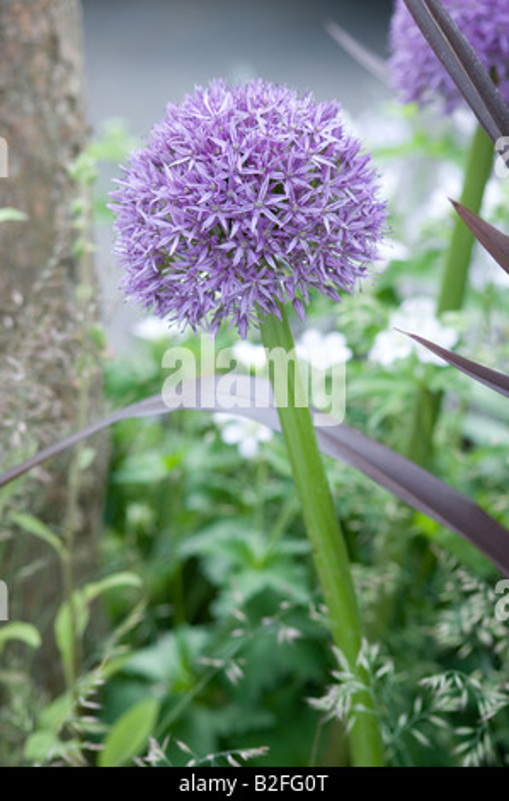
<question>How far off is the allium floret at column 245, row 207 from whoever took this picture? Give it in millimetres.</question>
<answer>The allium floret at column 245, row 207 sits about 525 millimetres away.</answer>
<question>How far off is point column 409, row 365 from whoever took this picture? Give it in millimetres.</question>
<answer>Point column 409, row 365 sits about 765 millimetres away.</answer>
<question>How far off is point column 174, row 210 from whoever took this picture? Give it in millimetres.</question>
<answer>Point column 174, row 210 sits about 529 millimetres away.</answer>
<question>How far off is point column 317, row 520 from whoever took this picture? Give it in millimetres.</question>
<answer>Point column 317, row 520 sits about 593 millimetres away.</answer>
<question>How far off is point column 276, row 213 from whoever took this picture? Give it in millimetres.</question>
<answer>Point column 276, row 213 sits about 537 millimetres away.</answer>
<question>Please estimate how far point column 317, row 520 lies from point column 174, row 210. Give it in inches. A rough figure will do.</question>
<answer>Roughly 6 inches in a straight line.</answer>
